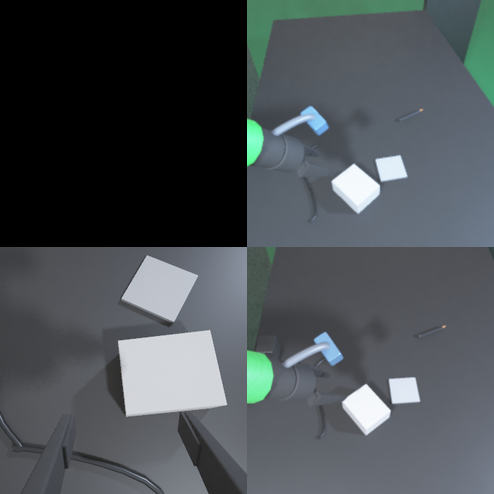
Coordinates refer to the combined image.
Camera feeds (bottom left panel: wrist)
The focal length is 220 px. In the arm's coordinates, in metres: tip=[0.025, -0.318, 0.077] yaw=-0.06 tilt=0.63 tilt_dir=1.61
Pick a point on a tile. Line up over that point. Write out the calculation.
Tile: at (159, 288)
Going straight down, the gripper lands at: (127, 423)
Offset right in the image ≈ 0.050 m
Offset up in the image ≈ 0.172 m
Image right, in the arm's axes = (cos(yaw), sin(yaw)) = (cos(-0.06), sin(-0.06)) = (0.998, -0.060)
Image up, in the arm's axes = (-sin(yaw), cos(yaw)) = (0.060, 0.998)
Move = offset right × image right + offset up × image up = 0.050 × (0.998, -0.060) + 0.172 × (0.060, 0.998) = (0.060, 0.169) m
Target = tip + move = (0.025, -0.318) + (0.060, 0.169) = (0.085, -0.149) m
Length of the move = √(0.060² + 0.169²) = 0.179 m
Lined up before moving (within 0.02 m)? 0.179 ≥ 0.02, so no
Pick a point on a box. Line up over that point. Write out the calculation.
Box: at (170, 373)
Going straight down, the gripper lands at: (127, 423)
Offset right in the image ≈ 0.045 m
Offset up in the image ≈ 0.048 m
Image right, in the arm's axes = (cos(yaw), sin(yaw)) = (cos(-0.06), sin(-0.06)) = (0.998, -0.060)
Image up, in the arm's axes = (-sin(yaw), cos(yaw)) = (0.060, 0.998)
Move = offset right × image right + offset up × image up = 0.045 × (0.998, -0.060) + 0.048 × (0.060, 0.998) = (0.048, 0.045) m
Target = tip + move = (0.025, -0.318) + (0.048, 0.045) = (0.073, -0.273) m
Length of the move = √(0.048² + 0.045²) = 0.066 m
Lined up before moving (within 0.02 m)? 0.066 ≥ 0.02, so no
